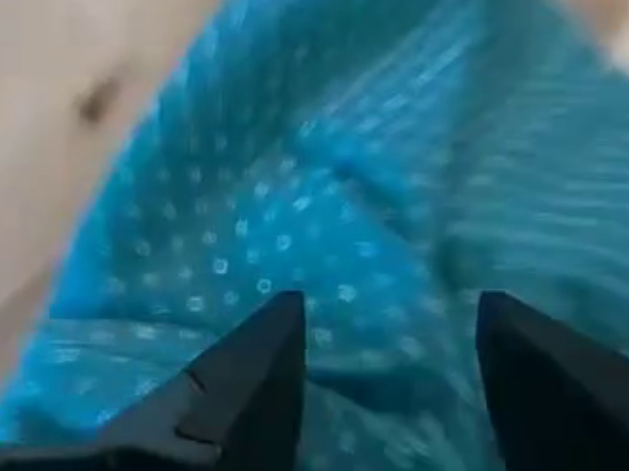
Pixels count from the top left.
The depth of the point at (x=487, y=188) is 0.16 m.
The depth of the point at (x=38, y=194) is 0.16 m.
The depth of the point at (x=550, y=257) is 0.15 m.
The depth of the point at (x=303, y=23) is 0.15 m.
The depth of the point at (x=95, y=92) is 0.17 m.
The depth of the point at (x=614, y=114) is 0.18 m.
